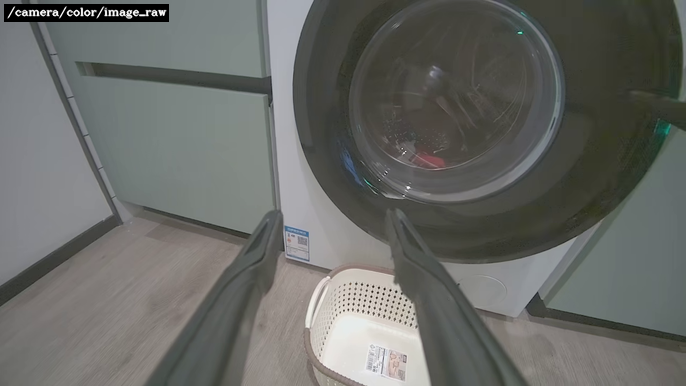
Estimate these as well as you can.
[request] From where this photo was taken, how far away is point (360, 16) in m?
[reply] It's about 0.361m away.
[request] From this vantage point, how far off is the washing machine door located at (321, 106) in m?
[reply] Somewhere near 0.446m.
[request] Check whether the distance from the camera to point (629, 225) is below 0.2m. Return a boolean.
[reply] false
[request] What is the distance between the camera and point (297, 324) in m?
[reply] It's roughly 0.605m from the lens.
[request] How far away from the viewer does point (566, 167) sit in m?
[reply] Close to 0.377m.
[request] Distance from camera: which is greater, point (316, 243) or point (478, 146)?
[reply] Point (316, 243) is further.
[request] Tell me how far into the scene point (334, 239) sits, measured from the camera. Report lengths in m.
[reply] Roughly 0.636m.
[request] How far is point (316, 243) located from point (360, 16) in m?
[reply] The distance is about 0.491m.
